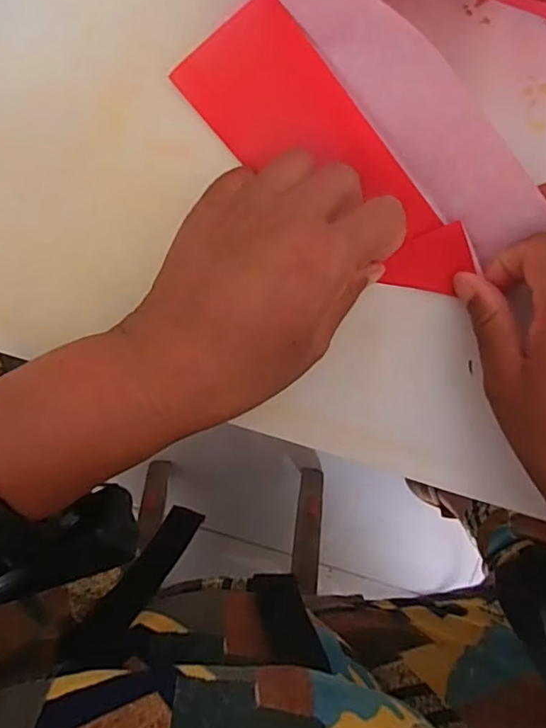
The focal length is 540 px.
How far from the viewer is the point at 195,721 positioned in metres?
0.28

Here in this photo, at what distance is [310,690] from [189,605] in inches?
4.68

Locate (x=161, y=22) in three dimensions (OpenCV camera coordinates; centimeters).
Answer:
(-5.5, -16.8, 24.8)

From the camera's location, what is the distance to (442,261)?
266mm

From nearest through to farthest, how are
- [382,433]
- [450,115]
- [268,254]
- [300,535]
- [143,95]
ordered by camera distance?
1. [268,254]
2. [450,115]
3. [143,95]
4. [382,433]
5. [300,535]

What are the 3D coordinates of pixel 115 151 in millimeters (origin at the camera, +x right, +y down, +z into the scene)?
(-77, -105, 259)

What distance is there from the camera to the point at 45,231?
26.6cm

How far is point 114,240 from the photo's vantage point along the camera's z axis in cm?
26.9

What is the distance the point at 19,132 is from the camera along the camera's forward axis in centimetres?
25.5

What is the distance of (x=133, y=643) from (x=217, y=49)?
348 millimetres

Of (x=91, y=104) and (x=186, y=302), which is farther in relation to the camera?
(x=91, y=104)

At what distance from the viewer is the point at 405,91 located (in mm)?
229

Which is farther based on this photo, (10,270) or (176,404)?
(10,270)

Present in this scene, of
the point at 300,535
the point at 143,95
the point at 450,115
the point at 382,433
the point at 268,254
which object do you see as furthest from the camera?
the point at 300,535

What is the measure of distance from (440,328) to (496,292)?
1.59 inches

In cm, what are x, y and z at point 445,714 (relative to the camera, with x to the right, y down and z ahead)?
(11.4, 22.5, 38.9)

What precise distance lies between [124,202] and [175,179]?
28mm

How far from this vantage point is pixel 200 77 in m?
0.24

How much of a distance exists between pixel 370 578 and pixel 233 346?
0.65 m

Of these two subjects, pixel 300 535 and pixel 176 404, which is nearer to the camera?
pixel 176 404

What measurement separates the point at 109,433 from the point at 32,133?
0.15 metres

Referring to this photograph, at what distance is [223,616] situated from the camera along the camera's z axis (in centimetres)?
40.1

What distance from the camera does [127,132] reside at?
0.842 feet
